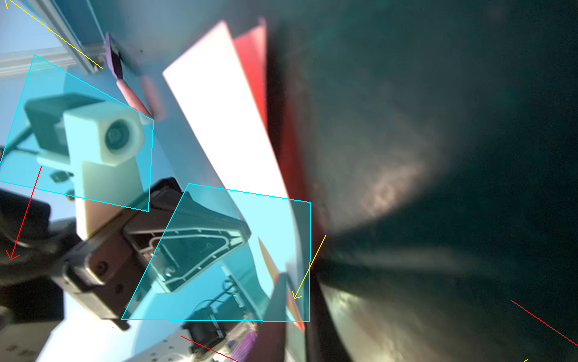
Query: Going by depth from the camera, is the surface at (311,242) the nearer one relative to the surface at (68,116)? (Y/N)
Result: Y
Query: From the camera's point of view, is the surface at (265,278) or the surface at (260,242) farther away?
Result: surface at (265,278)
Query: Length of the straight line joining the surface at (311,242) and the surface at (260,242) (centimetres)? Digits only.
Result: 6.3
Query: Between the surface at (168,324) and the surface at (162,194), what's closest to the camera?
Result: surface at (162,194)
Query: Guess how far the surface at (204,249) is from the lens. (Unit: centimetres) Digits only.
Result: 14.9
